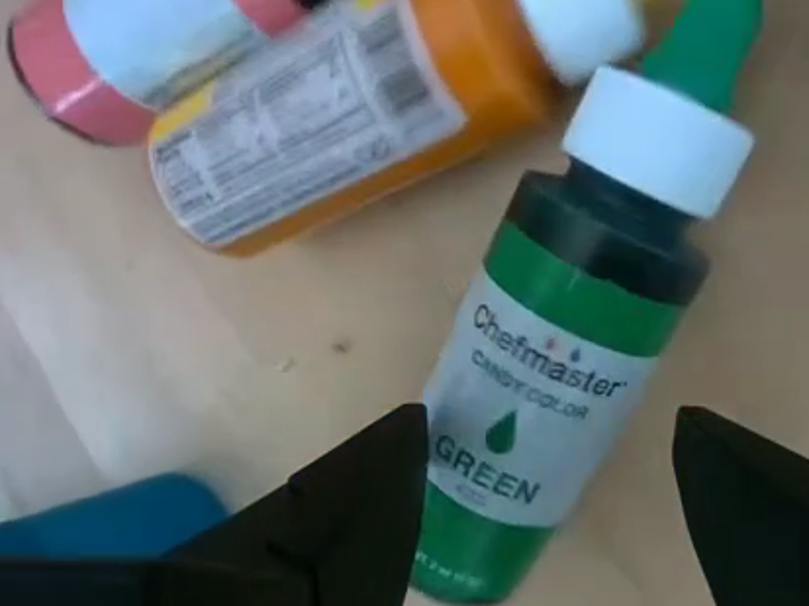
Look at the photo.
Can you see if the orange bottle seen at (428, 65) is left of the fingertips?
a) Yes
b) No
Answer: a) Yes
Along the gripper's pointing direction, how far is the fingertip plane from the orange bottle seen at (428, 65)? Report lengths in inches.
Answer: 0.5 in
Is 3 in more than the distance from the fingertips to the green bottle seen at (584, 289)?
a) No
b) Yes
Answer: b) Yes
